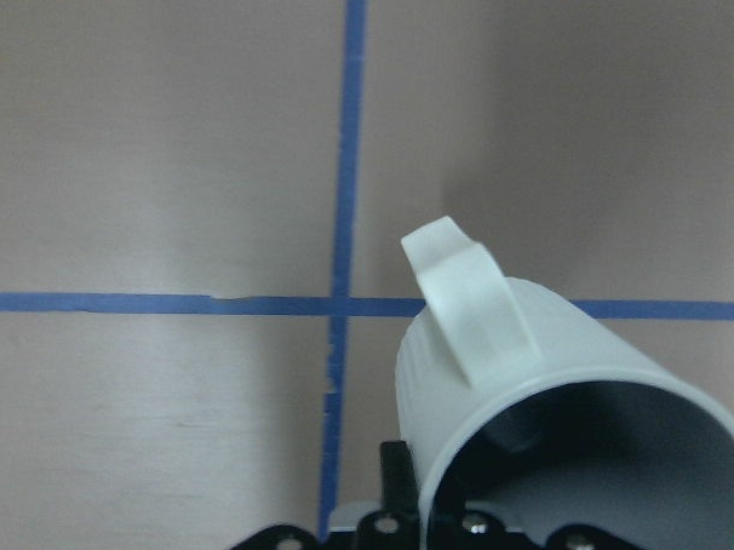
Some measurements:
depth reading for the surface at 310,322 ... 29.8 cm
nearest pick (the surface at 686,176, the surface at 688,406) ... the surface at 688,406
greater camera distance (the surface at 694,546, the surface at 135,497) ... the surface at 135,497
3D distance between the surface at 310,322 and the surface at 208,268 ... 5.9 cm
3D dist the surface at 694,546 to the surface at 686,176 ... 19.5 cm
the surface at 688,406 / the surface at 4,486 distance ... 33.3 cm
camera depth of the surface at 4,486 ... 30.6 cm
